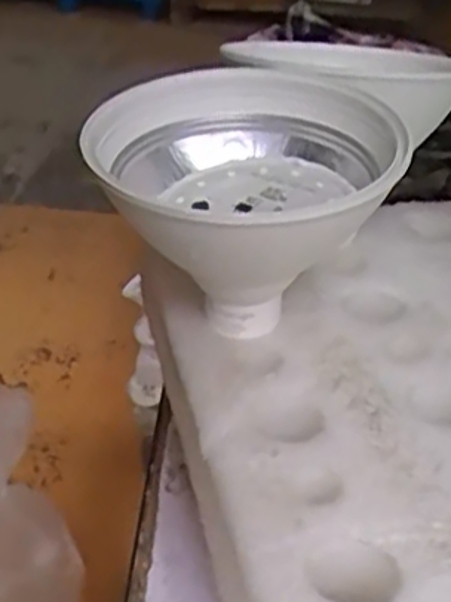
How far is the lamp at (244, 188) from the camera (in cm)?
31.3
